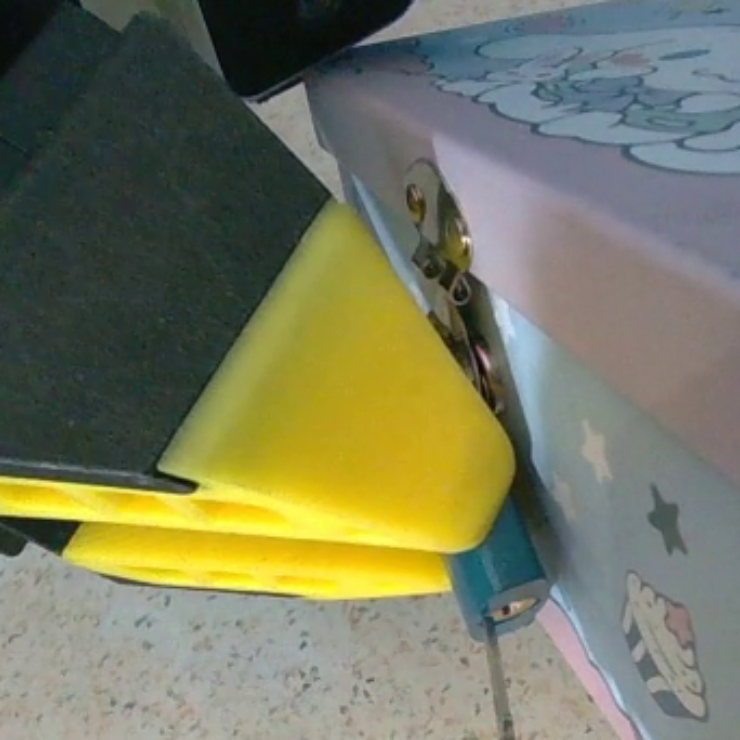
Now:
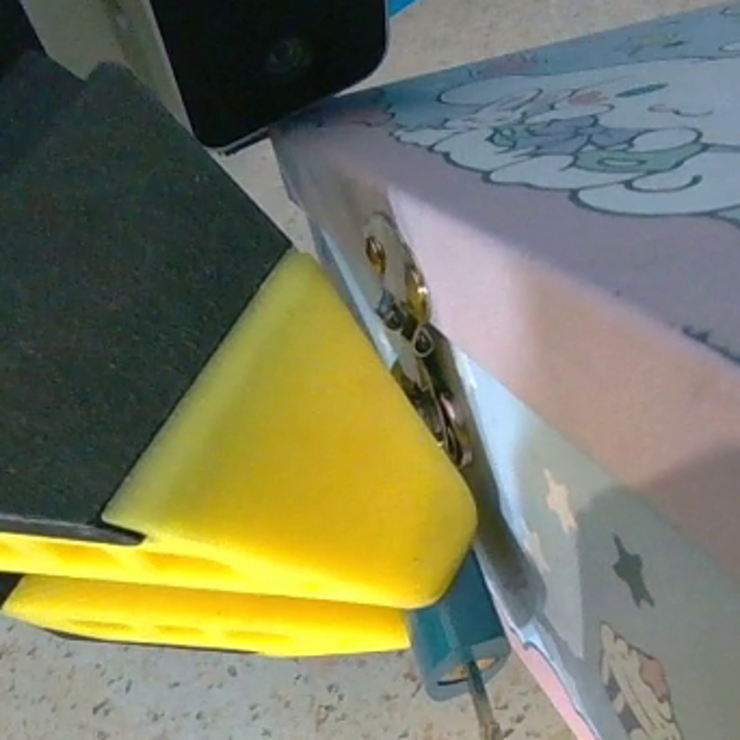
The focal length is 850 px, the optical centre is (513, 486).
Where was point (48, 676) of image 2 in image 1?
[87, 595]
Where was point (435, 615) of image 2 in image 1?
moved
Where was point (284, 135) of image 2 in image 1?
[319, 80]
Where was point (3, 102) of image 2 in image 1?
moved
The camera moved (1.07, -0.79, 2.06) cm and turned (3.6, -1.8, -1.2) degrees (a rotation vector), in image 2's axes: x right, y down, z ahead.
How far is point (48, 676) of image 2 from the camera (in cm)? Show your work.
Same point in image 1: (87, 595)
Lens distortion: small
Without the rotation = (87, 595) rotated by (-3.6, 1.8, 1.2) degrees = (113, 639)
Disparity in x = 113 - 48 = 65 px
Pixels from centre = 113 - 513 = -400 px
Depth = (focal length × move right - pixels from centre × move ahead) / disparity = (850 × 1.07 - (-400) × 2.06) / 65 = (909.5 - (-824)) / 65 = 1733.5 / 65 = 26.7 cm
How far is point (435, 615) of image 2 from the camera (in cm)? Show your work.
Same point in image 1: it moved, so can't triangulate
Depth by eye ≈ 10.3 cm
